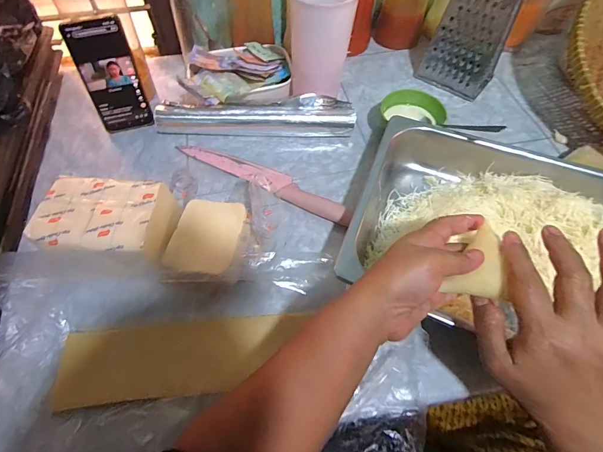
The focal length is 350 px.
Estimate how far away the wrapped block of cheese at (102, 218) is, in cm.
41.7
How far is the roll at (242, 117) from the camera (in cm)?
54.1
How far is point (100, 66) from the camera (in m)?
0.50
